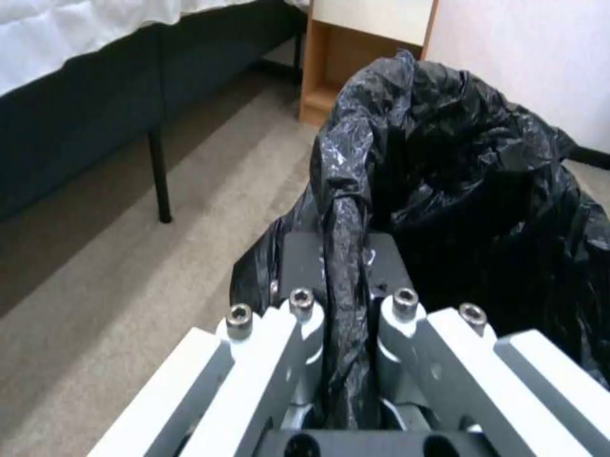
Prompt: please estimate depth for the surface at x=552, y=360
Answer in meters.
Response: 0.072

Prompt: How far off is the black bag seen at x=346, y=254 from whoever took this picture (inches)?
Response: 4.2

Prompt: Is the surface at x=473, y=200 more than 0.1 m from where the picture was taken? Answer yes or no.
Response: yes

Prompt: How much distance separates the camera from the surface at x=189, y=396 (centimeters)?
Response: 6.9

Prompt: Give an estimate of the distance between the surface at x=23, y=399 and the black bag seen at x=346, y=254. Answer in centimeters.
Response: 55.1

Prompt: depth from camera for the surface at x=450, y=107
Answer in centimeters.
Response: 16.7

